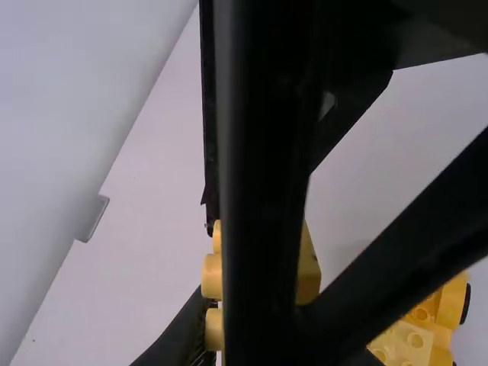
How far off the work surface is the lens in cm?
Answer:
It's 25cm up.
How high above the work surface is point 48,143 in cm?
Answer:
Its height is 8cm.
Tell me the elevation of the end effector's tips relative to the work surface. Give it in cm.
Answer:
I'd estimate 16cm.
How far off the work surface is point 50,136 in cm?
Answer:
Its height is 8cm.
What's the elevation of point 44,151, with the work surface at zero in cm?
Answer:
Its height is 8cm.
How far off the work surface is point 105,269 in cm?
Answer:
It's 0cm up.
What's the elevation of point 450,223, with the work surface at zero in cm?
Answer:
Its height is 20cm.
